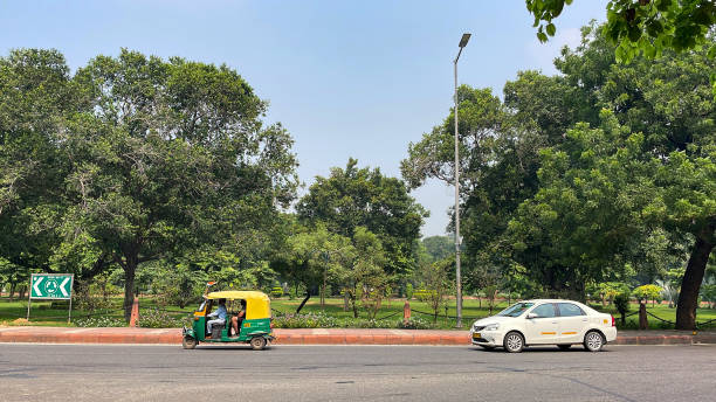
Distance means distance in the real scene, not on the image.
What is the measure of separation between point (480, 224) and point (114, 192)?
65.6ft

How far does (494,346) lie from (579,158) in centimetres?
1140

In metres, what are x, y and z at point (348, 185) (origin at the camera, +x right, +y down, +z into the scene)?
(-1.07, -1.70, 56.81)

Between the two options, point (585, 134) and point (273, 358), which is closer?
point (273, 358)

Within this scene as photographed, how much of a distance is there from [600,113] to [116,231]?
2123 cm

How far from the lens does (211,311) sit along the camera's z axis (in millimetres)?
14852

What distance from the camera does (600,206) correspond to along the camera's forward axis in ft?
63.1

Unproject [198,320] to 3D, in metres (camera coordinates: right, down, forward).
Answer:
(-4.47, 3.36, 14.76)

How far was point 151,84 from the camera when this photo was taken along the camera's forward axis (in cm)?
2631

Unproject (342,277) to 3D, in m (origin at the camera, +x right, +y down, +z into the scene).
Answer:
(-0.83, 4.03, 27.75)

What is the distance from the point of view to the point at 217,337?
47.8 ft

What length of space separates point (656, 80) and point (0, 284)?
38268 mm

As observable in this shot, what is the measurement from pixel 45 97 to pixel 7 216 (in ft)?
20.7

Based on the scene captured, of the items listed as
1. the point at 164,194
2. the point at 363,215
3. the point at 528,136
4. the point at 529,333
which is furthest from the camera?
the point at 363,215

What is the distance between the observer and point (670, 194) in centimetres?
1773

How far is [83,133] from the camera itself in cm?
2316

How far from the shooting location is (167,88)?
26281 mm

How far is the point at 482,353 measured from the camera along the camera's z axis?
1430 cm

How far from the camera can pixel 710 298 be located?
55.6 metres

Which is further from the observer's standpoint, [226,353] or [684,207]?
[684,207]

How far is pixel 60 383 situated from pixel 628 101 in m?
23.6

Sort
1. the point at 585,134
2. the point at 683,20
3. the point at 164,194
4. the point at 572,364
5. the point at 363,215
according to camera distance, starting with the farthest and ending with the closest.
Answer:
1. the point at 363,215
2. the point at 164,194
3. the point at 585,134
4. the point at 572,364
5. the point at 683,20

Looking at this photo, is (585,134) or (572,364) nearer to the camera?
(572,364)
